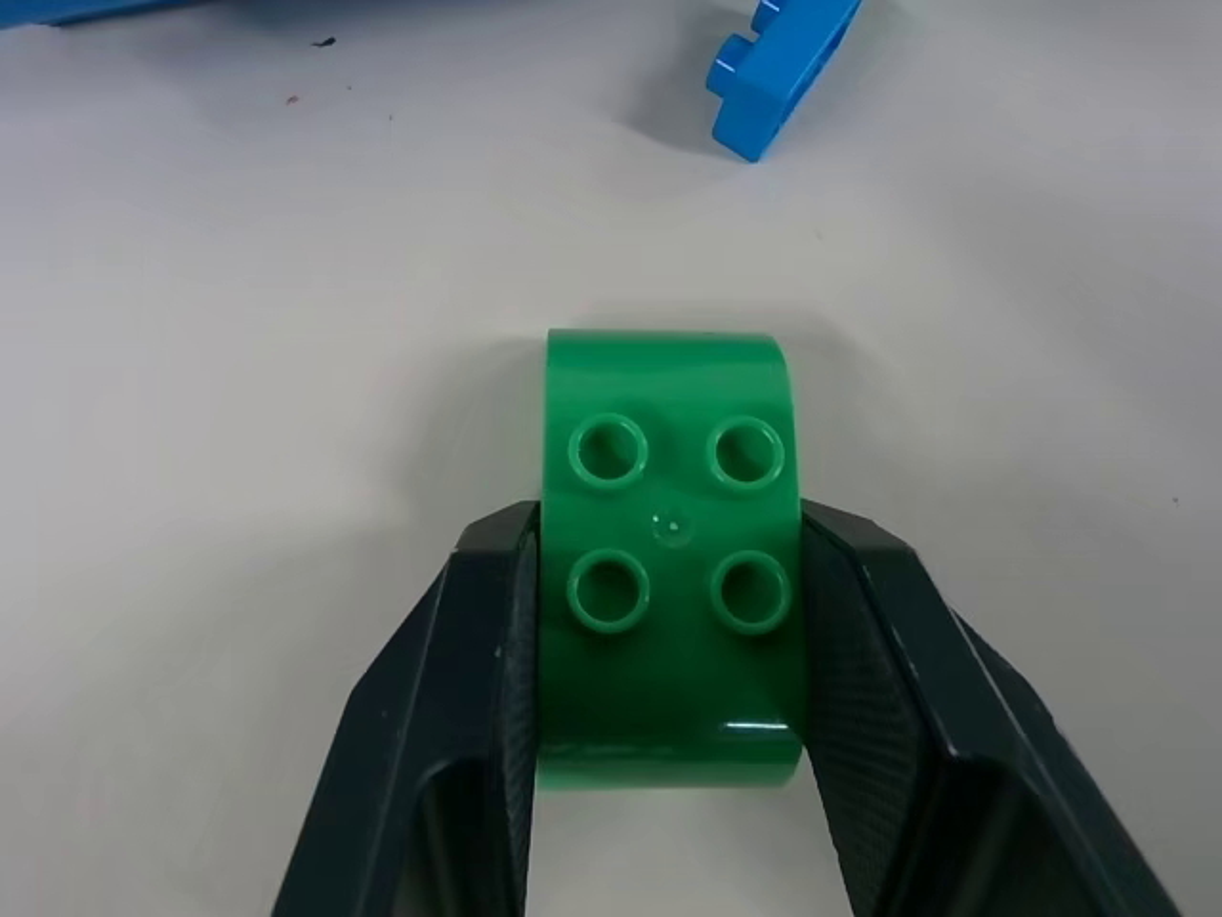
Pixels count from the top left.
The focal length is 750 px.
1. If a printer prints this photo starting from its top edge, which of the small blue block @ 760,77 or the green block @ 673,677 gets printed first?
the small blue block
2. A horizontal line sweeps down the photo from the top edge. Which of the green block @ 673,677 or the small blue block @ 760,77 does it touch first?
the small blue block
